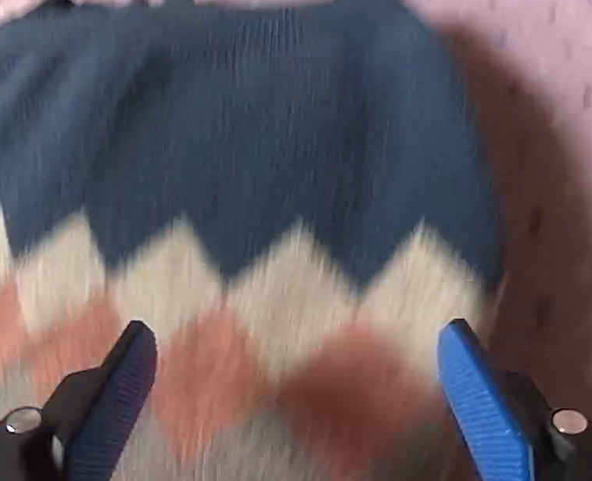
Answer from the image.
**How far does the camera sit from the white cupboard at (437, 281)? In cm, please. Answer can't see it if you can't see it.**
can't see it

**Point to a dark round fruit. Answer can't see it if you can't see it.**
can't see it

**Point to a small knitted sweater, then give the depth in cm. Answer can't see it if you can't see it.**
(166, 167), 20.7 cm

